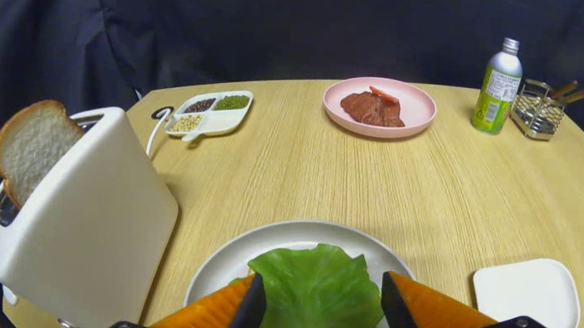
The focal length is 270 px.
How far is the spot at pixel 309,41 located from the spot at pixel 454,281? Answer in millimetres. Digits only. 672
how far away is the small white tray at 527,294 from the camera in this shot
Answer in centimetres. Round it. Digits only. 17
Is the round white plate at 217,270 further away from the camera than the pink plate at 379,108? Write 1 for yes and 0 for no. 0
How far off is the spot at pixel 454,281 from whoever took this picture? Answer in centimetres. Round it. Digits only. 21
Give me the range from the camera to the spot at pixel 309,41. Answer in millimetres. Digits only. 641
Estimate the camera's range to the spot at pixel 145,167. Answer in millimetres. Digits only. 242
